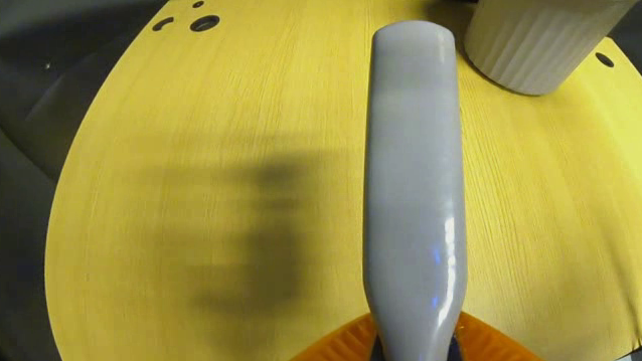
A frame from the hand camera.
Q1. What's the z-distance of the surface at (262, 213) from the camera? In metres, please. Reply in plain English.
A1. Approximately 0.292 meters.

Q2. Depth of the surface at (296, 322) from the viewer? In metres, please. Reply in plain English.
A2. I'd estimate 0.245 meters.

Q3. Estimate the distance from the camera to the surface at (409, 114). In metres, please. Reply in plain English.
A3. 0.106 meters or so.

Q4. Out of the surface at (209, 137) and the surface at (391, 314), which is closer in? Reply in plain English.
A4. Going with the surface at (391, 314).

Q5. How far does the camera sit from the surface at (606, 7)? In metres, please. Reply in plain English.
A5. Looks like 0.181 meters.

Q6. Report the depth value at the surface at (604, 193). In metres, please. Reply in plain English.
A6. About 0.277 meters from the camera.

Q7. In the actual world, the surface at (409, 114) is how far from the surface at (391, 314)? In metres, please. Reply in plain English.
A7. About 0.077 meters apart.

